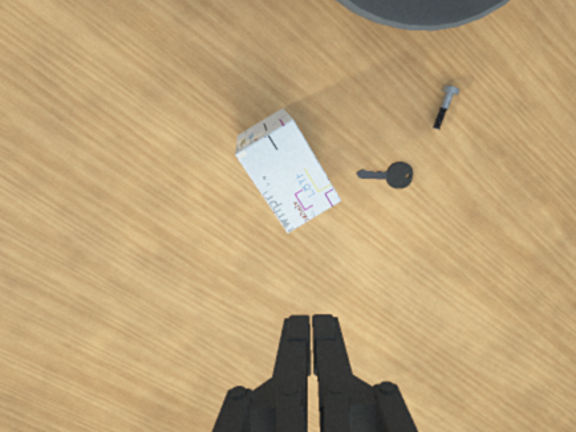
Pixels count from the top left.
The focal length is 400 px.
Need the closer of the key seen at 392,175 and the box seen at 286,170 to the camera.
box
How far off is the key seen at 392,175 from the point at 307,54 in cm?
13.0
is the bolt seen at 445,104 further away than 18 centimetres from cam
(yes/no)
yes
